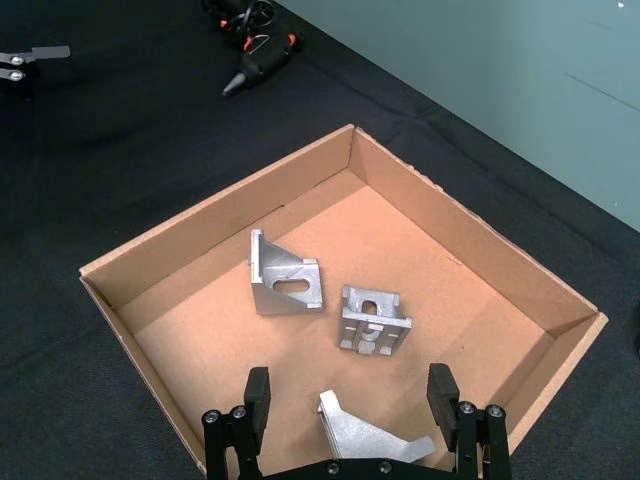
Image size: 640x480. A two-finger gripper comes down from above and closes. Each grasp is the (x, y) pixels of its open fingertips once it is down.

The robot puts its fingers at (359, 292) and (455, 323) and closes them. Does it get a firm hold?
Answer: No

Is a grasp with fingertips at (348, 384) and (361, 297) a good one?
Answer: Yes

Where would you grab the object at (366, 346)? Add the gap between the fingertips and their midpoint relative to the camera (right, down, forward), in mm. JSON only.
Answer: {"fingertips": [[318, 320], [417, 358]], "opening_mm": 59, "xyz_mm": [27, 56, 221]}

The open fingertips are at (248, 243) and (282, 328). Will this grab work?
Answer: Yes

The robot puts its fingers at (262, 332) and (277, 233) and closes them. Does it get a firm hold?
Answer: Yes

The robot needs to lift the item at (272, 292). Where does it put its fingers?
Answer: [[275, 333], [276, 233]]

